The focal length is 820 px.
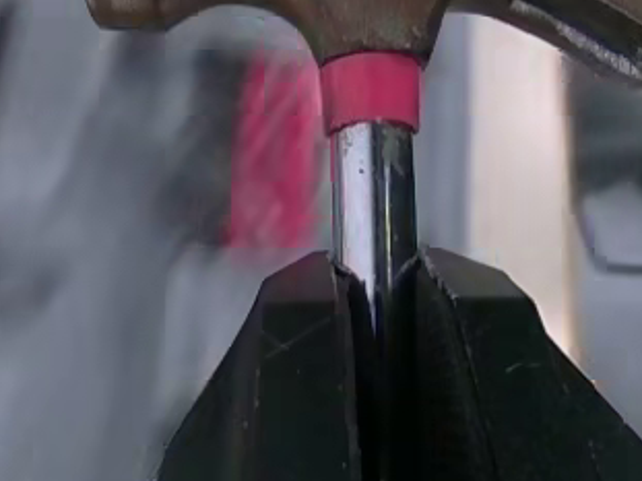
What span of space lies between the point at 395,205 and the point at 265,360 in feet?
0.110

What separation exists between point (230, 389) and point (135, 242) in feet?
0.333

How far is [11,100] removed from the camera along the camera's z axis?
0.162 meters

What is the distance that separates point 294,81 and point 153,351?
0.065m

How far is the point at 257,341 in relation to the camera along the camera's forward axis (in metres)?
0.073

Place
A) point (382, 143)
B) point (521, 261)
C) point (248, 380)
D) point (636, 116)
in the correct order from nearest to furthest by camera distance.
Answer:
point (248, 380) < point (382, 143) < point (521, 261) < point (636, 116)

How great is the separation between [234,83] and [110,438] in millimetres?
78

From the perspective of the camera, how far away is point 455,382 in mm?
70

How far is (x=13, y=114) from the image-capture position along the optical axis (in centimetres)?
16.2

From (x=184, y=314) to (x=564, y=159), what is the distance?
11.1 cm

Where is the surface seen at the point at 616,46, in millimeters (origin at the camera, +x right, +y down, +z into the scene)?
(38, -25, 105)

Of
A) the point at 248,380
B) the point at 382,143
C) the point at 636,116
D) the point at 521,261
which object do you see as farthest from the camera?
the point at 636,116

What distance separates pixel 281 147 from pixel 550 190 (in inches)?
2.97

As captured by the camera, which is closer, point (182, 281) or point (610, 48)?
point (610, 48)

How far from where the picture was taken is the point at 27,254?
0.159 metres

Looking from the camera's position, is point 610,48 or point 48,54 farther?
point 48,54

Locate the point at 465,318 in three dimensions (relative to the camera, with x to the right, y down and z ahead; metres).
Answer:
(0.013, 0.007, 0.076)

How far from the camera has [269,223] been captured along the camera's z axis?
0.168m

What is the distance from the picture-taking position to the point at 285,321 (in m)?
0.077

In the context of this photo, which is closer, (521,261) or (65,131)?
(65,131)

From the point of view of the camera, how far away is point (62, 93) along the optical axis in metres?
0.166

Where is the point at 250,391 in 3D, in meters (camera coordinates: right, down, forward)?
(-0.006, 0.013, 0.068)

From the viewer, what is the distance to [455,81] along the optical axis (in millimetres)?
189
